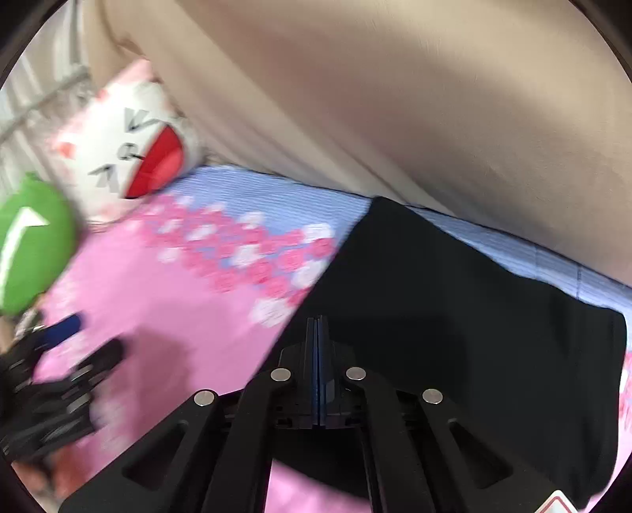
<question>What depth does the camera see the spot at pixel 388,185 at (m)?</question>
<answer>0.269</answer>
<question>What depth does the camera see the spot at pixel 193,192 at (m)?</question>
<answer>0.434</answer>
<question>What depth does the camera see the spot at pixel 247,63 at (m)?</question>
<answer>0.193</answer>
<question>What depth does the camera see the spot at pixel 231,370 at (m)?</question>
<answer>0.184</answer>
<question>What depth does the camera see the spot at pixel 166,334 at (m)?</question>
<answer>0.217</answer>
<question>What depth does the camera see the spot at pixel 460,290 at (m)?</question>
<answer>0.152</answer>
